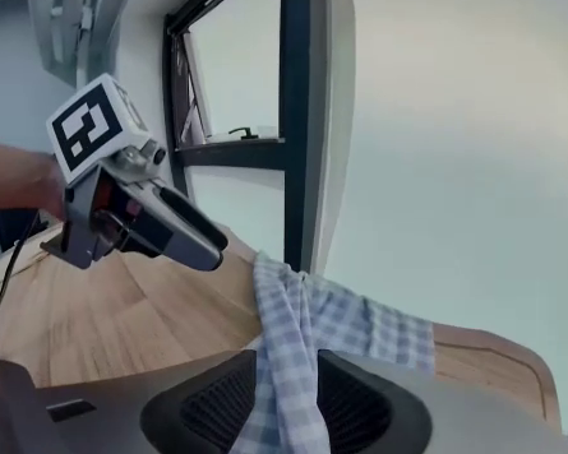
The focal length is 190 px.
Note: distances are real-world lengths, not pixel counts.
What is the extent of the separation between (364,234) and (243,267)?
17.50 inches

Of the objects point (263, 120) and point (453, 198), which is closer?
point (453, 198)

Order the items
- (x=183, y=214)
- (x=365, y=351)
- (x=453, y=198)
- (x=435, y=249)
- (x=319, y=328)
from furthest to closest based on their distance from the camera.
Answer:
(x=435, y=249)
(x=453, y=198)
(x=183, y=214)
(x=319, y=328)
(x=365, y=351)

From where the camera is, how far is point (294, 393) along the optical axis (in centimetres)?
10.0

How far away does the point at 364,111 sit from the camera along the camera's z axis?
0.49 metres

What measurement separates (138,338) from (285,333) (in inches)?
6.65

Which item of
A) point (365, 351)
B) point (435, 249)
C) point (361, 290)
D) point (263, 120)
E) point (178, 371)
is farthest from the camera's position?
point (263, 120)

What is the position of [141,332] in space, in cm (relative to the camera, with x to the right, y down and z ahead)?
(-16.7, 11.6, 17.1)

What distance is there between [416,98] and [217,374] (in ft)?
2.06

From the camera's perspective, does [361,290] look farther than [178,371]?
Yes

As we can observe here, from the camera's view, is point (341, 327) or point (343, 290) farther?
point (343, 290)

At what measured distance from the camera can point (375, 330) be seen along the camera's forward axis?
166 millimetres

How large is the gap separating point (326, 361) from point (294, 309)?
107 mm

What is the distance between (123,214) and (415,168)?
0.59 metres

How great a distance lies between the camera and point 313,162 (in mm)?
548

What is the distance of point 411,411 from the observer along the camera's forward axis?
3.7cm

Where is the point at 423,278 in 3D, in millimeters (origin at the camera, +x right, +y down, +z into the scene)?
(430, 147, 501)

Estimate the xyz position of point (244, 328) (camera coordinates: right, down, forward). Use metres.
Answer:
(-0.043, 0.109, 0.187)

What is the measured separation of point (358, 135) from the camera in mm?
523

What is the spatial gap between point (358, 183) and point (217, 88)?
902 mm

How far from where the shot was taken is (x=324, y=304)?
0.685 feet

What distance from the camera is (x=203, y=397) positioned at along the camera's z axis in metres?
0.05

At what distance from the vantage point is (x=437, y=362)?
5.24 inches
